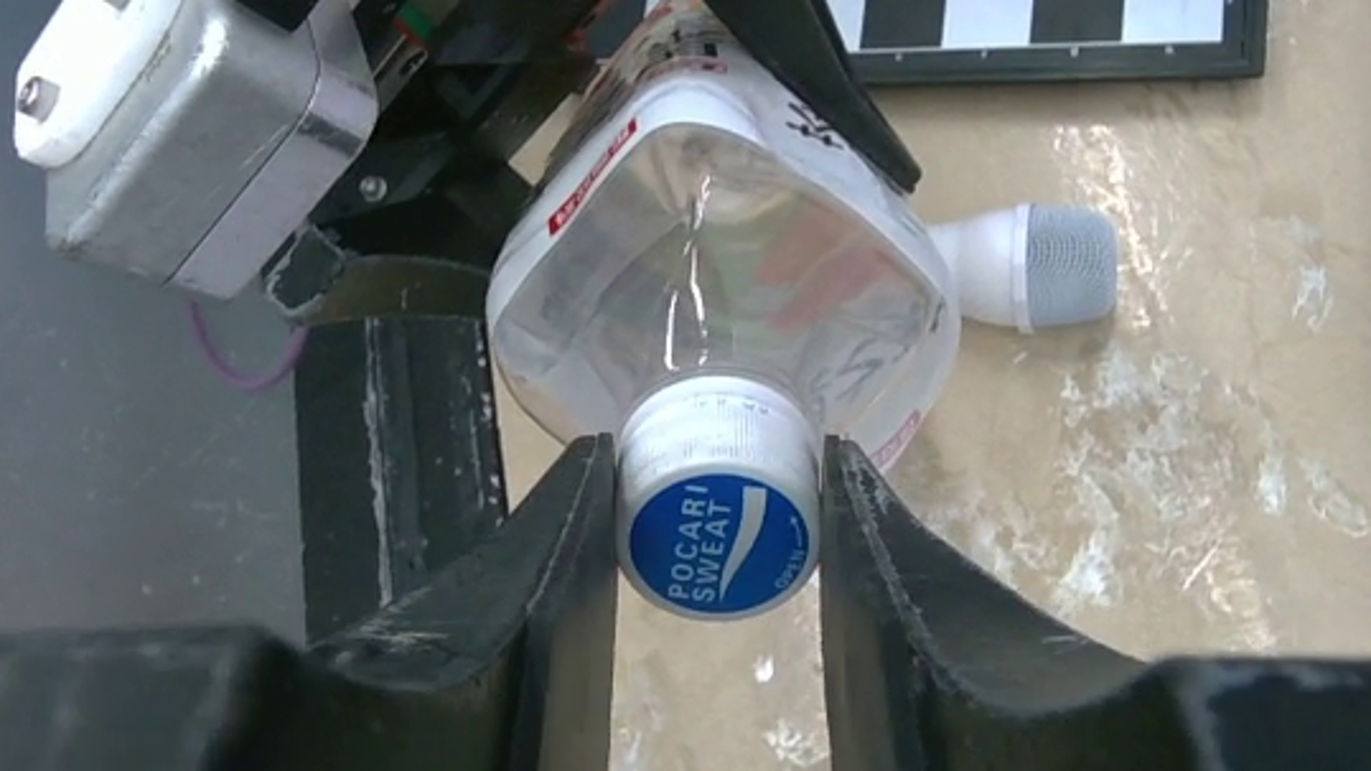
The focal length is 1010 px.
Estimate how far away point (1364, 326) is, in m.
0.358
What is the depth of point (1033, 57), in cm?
40.1
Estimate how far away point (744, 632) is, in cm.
40.8
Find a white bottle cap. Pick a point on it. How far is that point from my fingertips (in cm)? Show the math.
Where the fingertips would meet: pixel (723, 461), depth ≈ 14.9 cm
White bottle cap: pixel (721, 451), depth ≈ 13.1 cm
Ahead = object depth − fingertip depth = 13.1 − 14.9 = -1.8 cm
Right of the fingertips ≈ 0.0 cm
Down from the fingertips ≈ -0.3 cm
Distance = √(ahead² + right² + down²) = √((-1.8)² + 0.0² + (-0.3)²) = 1.8 cm
